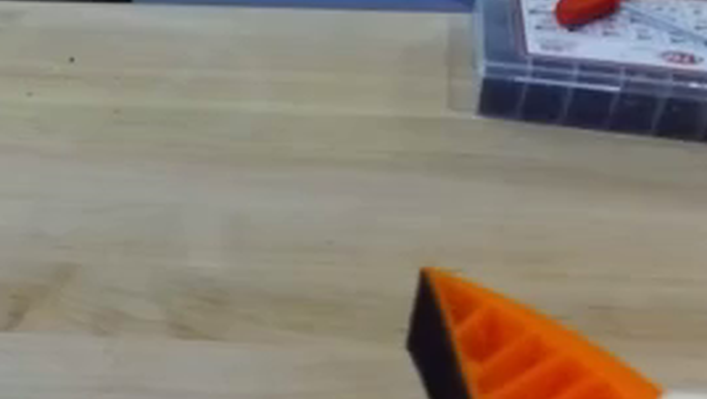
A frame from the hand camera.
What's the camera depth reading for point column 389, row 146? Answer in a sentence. Measured from the camera, point column 389, row 146 is 53.2 centimetres away.
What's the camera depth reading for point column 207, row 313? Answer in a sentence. Measured from the camera, point column 207, row 313 is 40.8 centimetres away.
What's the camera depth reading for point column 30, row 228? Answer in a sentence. Measured from the camera, point column 30, row 228 is 43.8 centimetres away.
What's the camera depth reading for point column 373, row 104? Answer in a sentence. Measured from the camera, point column 373, row 104 is 56.3 centimetres away.
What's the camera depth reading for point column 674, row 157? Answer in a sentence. Measured from the camera, point column 674, row 157 is 55.3 centimetres away.
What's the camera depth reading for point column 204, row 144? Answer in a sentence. Measured from the camera, point column 204, row 144 is 51.4 centimetres away.
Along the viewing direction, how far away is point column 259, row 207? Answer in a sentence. From the lens, point column 259, row 207 is about 47.4 centimetres away.
